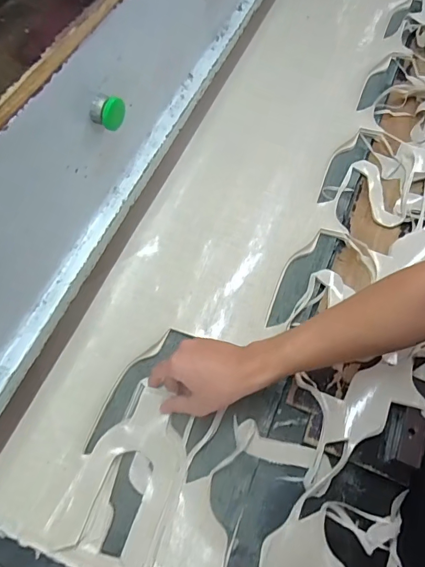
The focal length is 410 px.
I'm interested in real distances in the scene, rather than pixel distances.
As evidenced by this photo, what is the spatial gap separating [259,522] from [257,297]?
27.9 centimetres

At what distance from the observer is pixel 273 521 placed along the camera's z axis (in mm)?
529

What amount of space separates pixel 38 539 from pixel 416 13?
3.631 feet

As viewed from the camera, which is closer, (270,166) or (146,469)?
(146,469)

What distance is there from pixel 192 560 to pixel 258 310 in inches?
11.73

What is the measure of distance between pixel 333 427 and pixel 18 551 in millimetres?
380

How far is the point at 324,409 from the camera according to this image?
0.541 meters

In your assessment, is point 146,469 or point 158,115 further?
point 158,115

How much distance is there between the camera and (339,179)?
0.678m

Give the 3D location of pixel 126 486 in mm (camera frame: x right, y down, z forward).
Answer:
(-98, 237, 529)

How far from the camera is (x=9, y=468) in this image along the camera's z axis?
1.785 feet

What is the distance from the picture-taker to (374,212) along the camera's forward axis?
2.158ft

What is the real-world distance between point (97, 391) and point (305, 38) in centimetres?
77.1

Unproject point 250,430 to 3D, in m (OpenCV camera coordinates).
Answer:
(0.048, 0.172, 0.510)

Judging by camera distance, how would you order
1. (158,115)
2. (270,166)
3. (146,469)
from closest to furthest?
(146,469) < (158,115) < (270,166)

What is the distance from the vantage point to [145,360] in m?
0.585

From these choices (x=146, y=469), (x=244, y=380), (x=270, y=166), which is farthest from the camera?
(x=270, y=166)

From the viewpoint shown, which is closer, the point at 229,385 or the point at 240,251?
the point at 229,385

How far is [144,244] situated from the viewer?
648 millimetres

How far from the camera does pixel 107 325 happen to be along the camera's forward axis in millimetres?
600

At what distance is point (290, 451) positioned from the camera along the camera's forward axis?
0.531 m

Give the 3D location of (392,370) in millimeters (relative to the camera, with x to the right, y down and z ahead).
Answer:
(236, 111, 533)

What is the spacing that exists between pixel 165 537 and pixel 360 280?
41.1 centimetres
